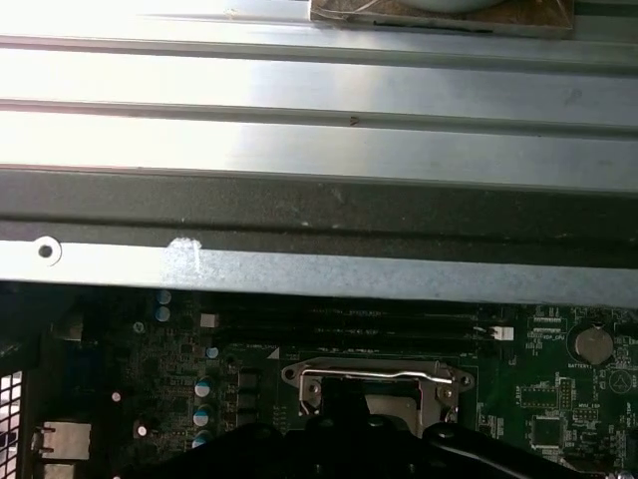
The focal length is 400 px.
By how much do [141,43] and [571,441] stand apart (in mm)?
338

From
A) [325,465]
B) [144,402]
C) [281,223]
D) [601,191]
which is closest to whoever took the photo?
[281,223]

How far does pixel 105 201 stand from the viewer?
0.208 ft

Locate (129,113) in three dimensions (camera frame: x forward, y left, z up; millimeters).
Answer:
(240, 115, 80)

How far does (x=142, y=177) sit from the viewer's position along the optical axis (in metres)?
0.064

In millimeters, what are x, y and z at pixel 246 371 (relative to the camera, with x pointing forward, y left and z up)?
(207, 37, -67)

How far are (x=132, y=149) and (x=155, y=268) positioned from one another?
0.667 feet

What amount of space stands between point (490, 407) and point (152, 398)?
181 mm

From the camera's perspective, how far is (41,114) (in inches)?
9.39

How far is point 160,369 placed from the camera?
210 millimetres

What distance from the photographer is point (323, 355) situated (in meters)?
0.211

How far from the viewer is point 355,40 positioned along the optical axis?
24.3 centimetres

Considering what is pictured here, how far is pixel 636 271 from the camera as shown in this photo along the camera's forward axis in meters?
0.065

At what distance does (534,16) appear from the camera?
238 millimetres

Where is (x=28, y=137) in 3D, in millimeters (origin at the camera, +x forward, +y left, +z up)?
(237, 175, 65)

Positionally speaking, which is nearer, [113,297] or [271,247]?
[271,247]

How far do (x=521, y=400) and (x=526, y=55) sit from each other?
0.675 ft

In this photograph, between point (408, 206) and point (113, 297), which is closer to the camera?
point (408, 206)

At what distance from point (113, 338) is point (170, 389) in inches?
1.63

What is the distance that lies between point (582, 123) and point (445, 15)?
0.108 m

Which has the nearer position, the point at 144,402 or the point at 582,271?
the point at 582,271

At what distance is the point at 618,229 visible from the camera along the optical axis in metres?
0.064

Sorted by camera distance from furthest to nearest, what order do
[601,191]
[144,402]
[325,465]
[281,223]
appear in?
[601,191] > [144,402] > [325,465] > [281,223]
